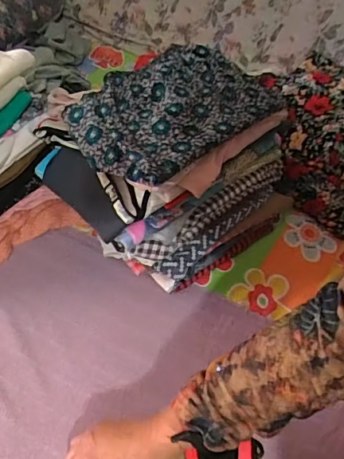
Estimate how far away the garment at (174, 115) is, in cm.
67.6
